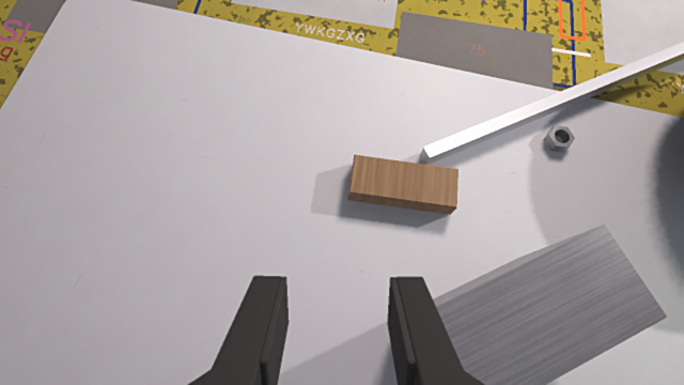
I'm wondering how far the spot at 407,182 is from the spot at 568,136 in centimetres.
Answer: 12.5 cm
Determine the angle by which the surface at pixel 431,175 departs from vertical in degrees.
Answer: 90°
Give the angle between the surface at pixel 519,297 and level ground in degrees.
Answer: 0°
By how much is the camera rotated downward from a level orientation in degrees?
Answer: 70°
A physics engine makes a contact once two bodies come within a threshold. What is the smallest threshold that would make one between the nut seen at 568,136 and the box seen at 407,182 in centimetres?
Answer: 7.6 cm
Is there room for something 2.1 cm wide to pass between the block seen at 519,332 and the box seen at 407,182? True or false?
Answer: true
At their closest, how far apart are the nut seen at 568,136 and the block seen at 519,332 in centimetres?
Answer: 8.4 cm
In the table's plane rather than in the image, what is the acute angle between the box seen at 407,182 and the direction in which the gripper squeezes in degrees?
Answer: 8°
